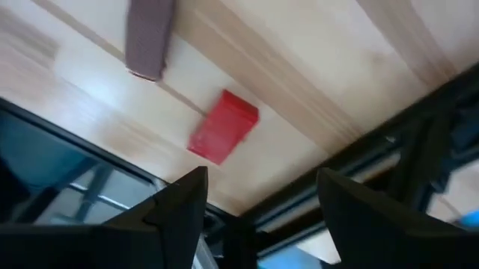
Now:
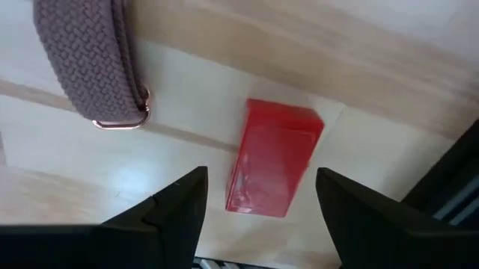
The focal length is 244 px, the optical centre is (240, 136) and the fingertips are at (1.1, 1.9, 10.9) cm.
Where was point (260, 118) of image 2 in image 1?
[226, 104]
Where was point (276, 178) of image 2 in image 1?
[223, 141]
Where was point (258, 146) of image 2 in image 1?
[220, 118]
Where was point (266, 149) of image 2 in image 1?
[223, 121]
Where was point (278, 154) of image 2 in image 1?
[229, 127]
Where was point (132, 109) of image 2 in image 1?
[155, 71]
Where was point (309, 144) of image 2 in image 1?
[246, 127]
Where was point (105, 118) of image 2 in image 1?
[137, 70]
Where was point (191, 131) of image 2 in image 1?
[182, 94]
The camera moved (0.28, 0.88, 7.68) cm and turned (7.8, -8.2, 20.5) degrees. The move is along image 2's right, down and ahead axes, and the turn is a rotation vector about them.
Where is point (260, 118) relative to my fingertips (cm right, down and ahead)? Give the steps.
In image 1: (226, 104)
Lens distortion: small
With the camera's turn undone = (226, 104) rotated by (-7.8, 8.2, -20.5) degrees = (256, 137)
Parallax in y = 137 - 118 = 19 px
Pixels from centre = 137 - 136 = 1 px
Depth = (focal length * move down - pixels from centre * move ahead) / parallax = (244 * 0.88 - 1 * 7.68) / 19 = (214.72 - 7.68) / 19 = 207.04 / 19 = 10.9 cm
Right of the camera = (x - centre x) * depth / focal length = (260 - 240) * 10.9 / 244 = 0.9 cm
Down from the camera = (y - centre y) * depth / focal length = (118 - 136) * 10.9 / 244 = -0.8 cm
Offset = (right, down, depth) - fingertips = (0.9, -0.8, 10.9) - (1.1, 1.9, 10.9) = (-0.2, -2.7, 0.0) cm
If I closed now, would that point be between the fingertips? no
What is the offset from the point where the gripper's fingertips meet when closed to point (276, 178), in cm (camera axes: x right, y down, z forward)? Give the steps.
In image 1: (223, 141)
Lens distortion: small, but the point shifts too little to triangulate reliably
Depth: about 12.1 cm
Right of the camera = (x - centre x) * depth / focal length = (276 - 240) * 12.1 / 244 = 1.8 cm
Down from the camera = (y - centre y) * depth / focal length = (178 - 136) * 12.1 / 244 = 2.1 cm
Offset = (right, down, depth) - fingertips = (1.8, 2.1, 12.1) - (1.1, 1.9, 10.9) = (0.7, 0.2, 1.2) cm
If I closed now, would that point be between the fingertips? maybe
